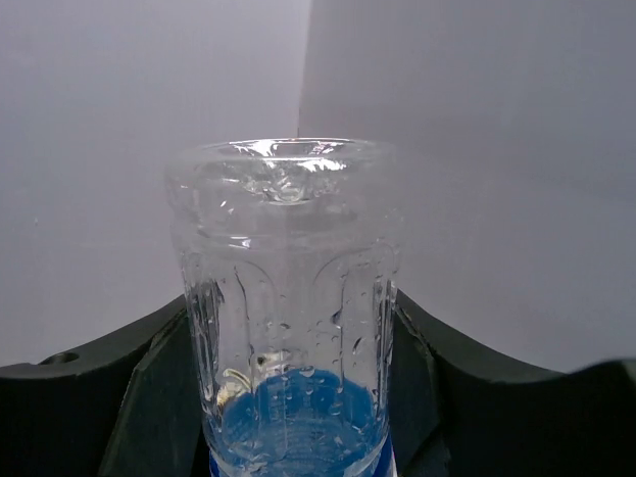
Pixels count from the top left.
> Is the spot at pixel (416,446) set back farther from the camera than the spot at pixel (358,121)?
No
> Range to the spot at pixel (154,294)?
Maybe 673 millimeters.
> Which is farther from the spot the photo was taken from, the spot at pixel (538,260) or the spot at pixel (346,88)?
The spot at pixel (346,88), I'd say.
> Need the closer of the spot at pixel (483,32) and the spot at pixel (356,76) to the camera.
Pretty sure it's the spot at pixel (483,32).
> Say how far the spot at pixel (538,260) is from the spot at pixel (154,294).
About 575 millimeters, straight-line.
